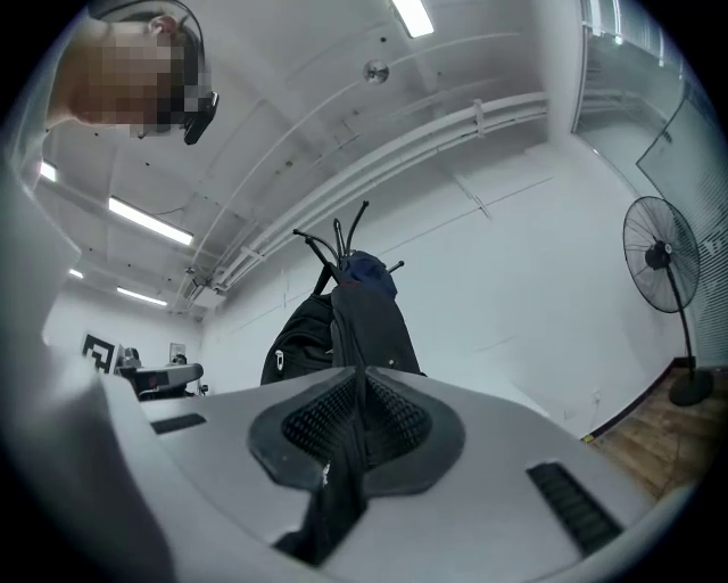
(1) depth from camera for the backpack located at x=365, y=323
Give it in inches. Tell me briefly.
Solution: The distance from the camera to the backpack located at x=365, y=323 is 10.2 in.
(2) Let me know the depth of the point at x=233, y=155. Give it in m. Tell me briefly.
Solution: The range from the camera to the point at x=233, y=155 is 1.583 m.
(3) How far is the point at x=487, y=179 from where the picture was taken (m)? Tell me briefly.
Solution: Seen from the camera, the point at x=487, y=179 lies at a depth of 1.308 m.
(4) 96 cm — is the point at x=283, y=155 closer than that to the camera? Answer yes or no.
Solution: No
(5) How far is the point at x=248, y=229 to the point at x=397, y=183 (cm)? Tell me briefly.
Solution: Going straight from the point at x=248, y=229 to the point at x=397, y=183 covers 210.6 cm.
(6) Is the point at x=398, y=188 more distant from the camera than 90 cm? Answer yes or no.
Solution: Yes
